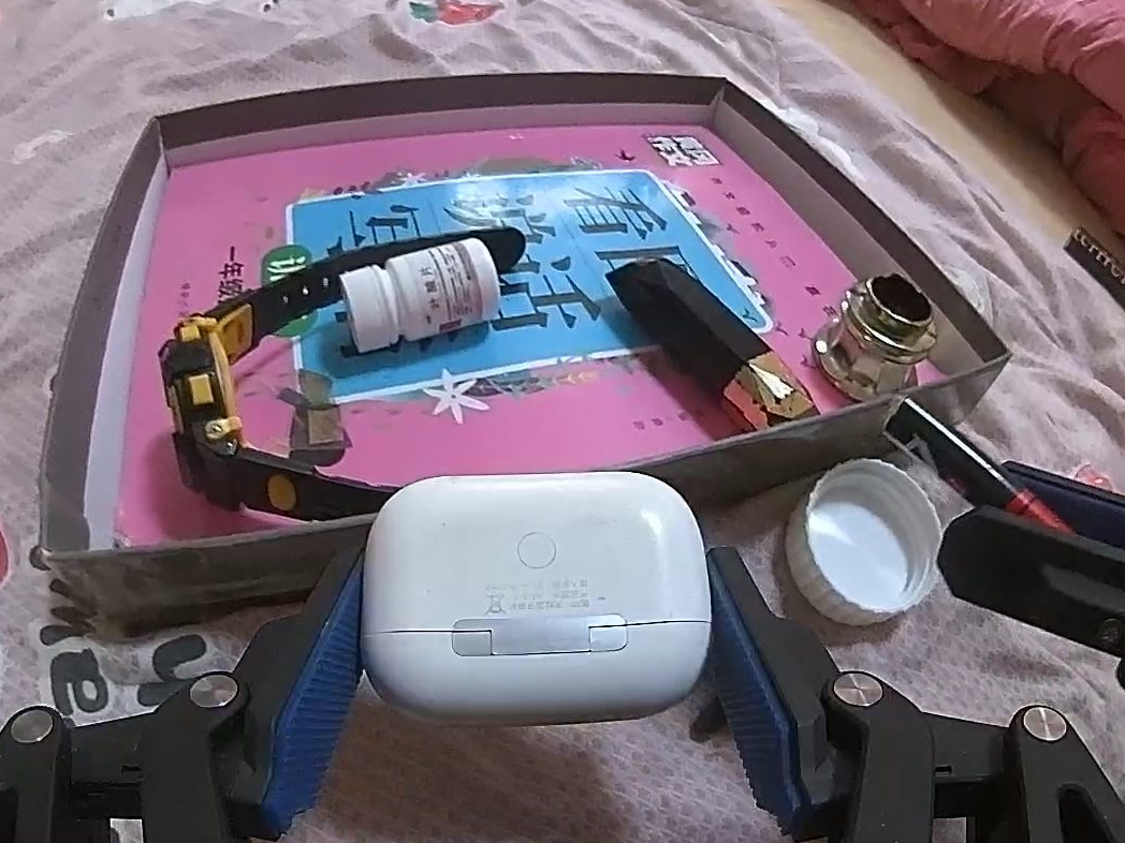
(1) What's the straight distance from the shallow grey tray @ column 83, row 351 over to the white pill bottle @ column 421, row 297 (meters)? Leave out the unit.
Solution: 0.106
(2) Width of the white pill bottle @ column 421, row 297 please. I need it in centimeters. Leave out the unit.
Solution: 2.7
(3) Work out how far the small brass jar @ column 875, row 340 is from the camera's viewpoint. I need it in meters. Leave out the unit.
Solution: 0.203
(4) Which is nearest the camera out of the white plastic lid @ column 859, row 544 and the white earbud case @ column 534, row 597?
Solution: white earbud case
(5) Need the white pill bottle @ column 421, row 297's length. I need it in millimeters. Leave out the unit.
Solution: 48
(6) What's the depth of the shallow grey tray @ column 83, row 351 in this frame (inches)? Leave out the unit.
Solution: 6.4
